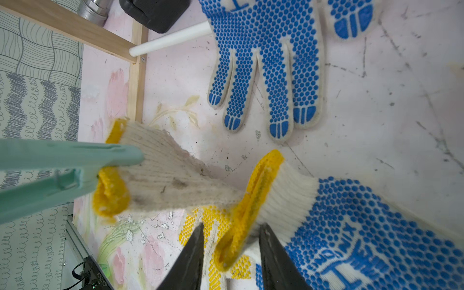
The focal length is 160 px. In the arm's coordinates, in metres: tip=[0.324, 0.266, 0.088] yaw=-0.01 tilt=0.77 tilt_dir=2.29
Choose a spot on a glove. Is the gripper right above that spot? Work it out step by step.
Glove: at (266, 32)
Where the gripper would land: (233, 232)
Offset right in the image ≈ 0.006 m
Offset up in the image ≈ 0.144 m
Image right, in the arm's axes = (cos(yaw), sin(yaw)) = (cos(-0.01), sin(-0.01)) = (1.000, -0.010)
Image up, in the arm's axes = (-sin(yaw), cos(yaw)) = (0.010, 1.000)
Move = offset right × image right + offset up × image up = 0.006 × (1.000, -0.010) + 0.144 × (0.010, 1.000) = (0.007, 0.144) m
Goal = tip + move = (0.324, 0.266) + (0.007, 0.144) = (0.331, 0.410) m
Distance to move = √(0.007² + 0.144²) = 0.144 m
Lined up (within 0.02 m)? 0.144 ≥ 0.02, so no
